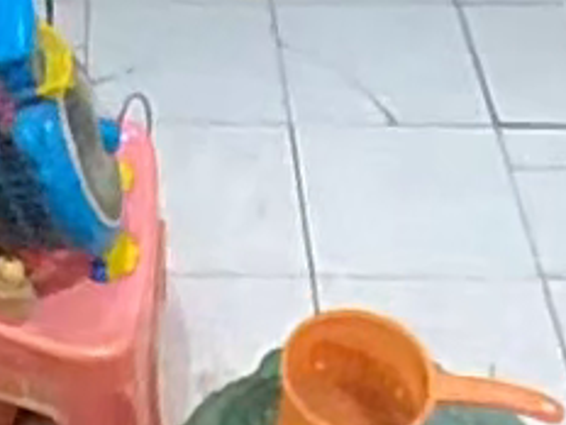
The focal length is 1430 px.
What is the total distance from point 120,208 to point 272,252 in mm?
508

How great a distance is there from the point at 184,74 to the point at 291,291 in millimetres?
394

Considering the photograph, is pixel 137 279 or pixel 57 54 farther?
pixel 137 279

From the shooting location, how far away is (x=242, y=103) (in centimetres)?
205.9

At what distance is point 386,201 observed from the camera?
6.398 ft

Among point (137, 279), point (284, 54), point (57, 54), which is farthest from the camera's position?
point (284, 54)

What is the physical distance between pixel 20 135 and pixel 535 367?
861mm

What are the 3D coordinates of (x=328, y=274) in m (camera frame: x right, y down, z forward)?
(0.056, 0.079, 1.869)

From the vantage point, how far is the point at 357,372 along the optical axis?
1357 millimetres

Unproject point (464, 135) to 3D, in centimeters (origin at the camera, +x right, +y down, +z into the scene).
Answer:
(25.7, -11.1, 211.6)

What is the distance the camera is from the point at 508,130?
83.53 inches

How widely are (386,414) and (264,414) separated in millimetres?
116

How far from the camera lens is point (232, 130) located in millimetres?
2043

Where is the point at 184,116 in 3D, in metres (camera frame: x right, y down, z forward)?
(-0.139, -0.136, 2.026)

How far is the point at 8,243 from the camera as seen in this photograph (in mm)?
1440

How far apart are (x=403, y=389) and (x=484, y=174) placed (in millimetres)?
712

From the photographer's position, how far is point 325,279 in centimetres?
186.7

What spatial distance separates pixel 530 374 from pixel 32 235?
0.788 m

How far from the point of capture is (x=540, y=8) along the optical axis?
2.377 m

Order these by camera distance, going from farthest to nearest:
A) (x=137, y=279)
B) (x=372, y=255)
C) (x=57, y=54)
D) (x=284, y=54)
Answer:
(x=284, y=54), (x=372, y=255), (x=137, y=279), (x=57, y=54)

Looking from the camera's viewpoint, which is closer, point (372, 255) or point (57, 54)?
point (57, 54)

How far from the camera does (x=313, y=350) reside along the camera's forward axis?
134.6 centimetres
